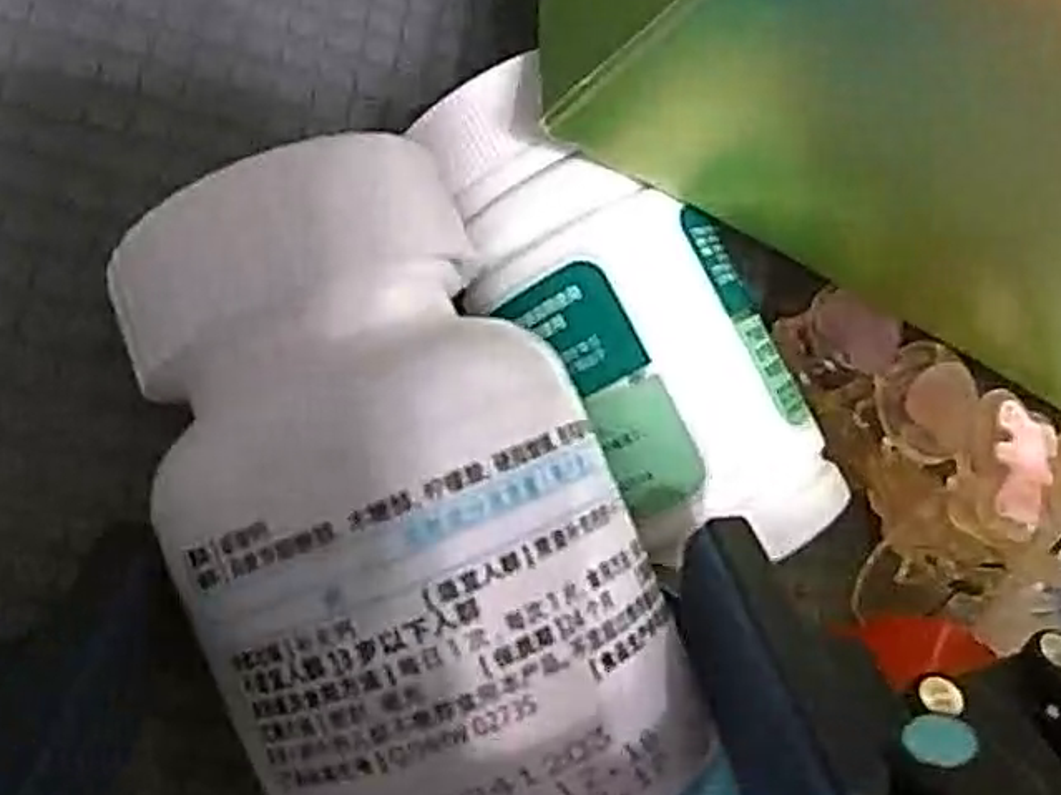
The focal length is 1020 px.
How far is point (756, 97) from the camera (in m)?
0.13
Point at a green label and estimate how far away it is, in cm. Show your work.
Pixel: (699, 228)
Edge pixels: (689, 208), (800, 424)
Apparent size = √((800 − 689)² + (424 − 208)²) = 243 px
True size ≈ 3.7 cm
Distance from the camera = focal length × true size ÷ apparent size = 1020 × 3.7 ÷ 243 = 15.5 cm
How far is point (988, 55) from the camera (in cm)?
11.8
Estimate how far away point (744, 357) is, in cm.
14.6
